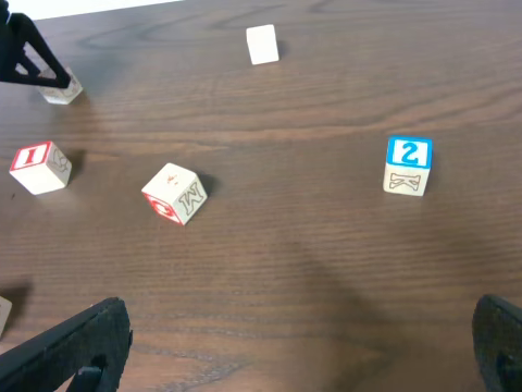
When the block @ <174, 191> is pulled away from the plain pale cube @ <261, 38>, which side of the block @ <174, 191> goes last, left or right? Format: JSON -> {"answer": "right"}
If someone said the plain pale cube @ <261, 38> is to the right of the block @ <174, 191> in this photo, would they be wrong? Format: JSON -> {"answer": "no"}
